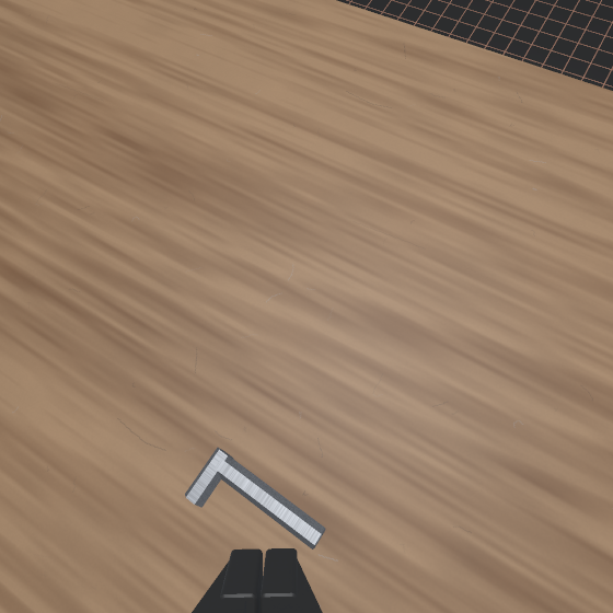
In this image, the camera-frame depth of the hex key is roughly 163mm.
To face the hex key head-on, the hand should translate 5mm to the left and 9mm up.
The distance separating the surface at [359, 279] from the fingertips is 110mm.
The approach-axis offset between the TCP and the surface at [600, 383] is 37mm.
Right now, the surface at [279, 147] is 173mm from the gripper tips.
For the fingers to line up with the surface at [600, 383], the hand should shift 117mm to the right.
